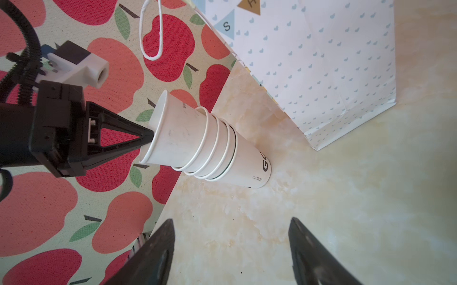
pre-approach fingertip alignment for the white paper cup at column 176, row 124:
5.8cm left; 2.3cm up
depth to the white paper cup at column 176, row 124:
17.4cm
